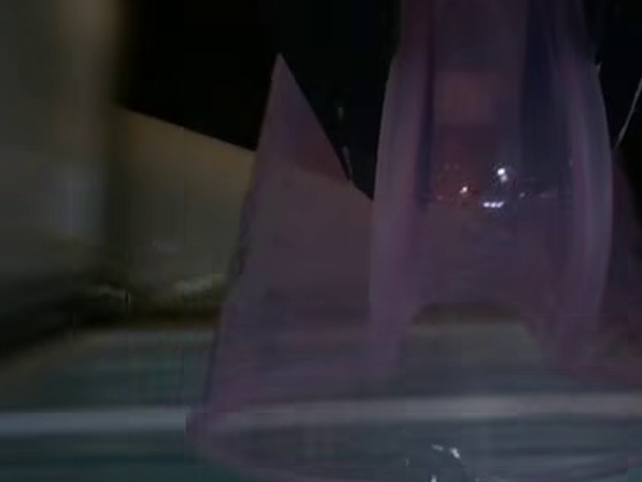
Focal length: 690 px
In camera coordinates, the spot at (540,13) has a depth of seven centimetres.
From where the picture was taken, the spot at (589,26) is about seven centimetres away.
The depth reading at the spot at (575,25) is seven centimetres.
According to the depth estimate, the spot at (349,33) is seven centimetres from the camera.
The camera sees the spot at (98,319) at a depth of sixty-five centimetres.
